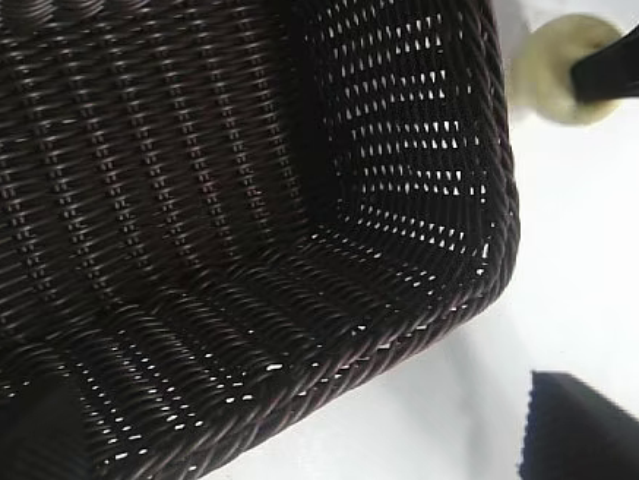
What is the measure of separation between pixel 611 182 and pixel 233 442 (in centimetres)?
39.7

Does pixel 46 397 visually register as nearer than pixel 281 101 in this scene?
Yes

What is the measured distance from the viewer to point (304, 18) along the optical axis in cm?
33.7

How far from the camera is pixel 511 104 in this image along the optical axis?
1.523 feet

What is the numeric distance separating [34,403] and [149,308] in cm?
21.5

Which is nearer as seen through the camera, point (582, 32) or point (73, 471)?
point (73, 471)

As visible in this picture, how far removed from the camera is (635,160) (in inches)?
21.47

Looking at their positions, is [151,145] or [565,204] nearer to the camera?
[151,145]

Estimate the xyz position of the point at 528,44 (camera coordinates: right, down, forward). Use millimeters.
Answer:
(128, -120, 461)

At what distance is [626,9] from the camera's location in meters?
0.526

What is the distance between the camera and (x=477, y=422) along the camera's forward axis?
47.9cm

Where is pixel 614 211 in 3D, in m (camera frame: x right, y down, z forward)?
(0.213, -0.021, 0.539)

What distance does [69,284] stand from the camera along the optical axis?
0.975 feet

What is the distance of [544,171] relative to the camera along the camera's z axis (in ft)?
1.622

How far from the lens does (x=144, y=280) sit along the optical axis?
12.37 inches

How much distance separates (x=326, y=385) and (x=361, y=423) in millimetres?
187

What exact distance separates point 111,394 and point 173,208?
92mm

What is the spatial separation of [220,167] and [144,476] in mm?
149

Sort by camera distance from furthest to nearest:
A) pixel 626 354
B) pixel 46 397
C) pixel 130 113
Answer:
pixel 626 354
pixel 130 113
pixel 46 397

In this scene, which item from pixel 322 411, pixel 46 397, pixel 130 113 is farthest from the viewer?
pixel 322 411

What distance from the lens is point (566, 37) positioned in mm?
445

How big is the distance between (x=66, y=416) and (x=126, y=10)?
21.2 cm

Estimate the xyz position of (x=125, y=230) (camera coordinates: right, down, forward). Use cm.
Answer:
(-8.2, -0.4, 30.7)
